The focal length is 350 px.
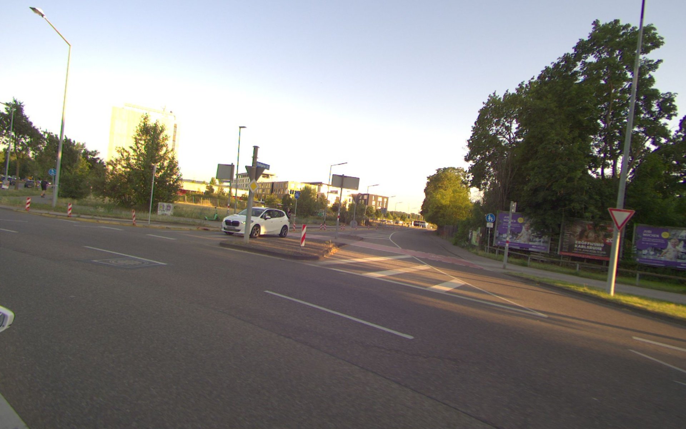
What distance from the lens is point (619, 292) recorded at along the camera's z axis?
1403 centimetres

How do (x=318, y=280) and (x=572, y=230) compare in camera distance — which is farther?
(x=572, y=230)

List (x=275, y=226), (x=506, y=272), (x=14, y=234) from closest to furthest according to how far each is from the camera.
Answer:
(x=14, y=234), (x=506, y=272), (x=275, y=226)

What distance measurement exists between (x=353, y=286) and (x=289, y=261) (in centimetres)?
354

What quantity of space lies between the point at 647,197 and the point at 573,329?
24.9 metres

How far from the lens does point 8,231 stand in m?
10.4

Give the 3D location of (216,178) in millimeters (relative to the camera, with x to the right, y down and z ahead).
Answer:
(-9548, -3265, 26276)

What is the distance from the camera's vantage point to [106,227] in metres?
15.1

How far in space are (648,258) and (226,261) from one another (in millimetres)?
27478

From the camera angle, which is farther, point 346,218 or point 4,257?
point 346,218

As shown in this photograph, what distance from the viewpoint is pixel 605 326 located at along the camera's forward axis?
24.9 feet

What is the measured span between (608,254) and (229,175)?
1081 inches

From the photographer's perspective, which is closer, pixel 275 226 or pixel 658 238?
pixel 275 226

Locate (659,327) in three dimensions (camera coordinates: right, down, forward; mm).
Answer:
(7507, 2367, 8421)

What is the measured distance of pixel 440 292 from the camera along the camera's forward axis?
356 inches

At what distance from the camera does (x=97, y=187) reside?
29.1 meters

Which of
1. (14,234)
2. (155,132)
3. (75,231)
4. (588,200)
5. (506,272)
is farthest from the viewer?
(155,132)

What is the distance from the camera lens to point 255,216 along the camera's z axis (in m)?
18.2

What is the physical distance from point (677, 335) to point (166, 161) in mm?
32513

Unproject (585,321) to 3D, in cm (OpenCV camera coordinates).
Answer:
(533, 209, 781)

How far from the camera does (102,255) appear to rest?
8097 mm

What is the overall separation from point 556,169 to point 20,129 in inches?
2297

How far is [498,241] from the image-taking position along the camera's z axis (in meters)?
27.1
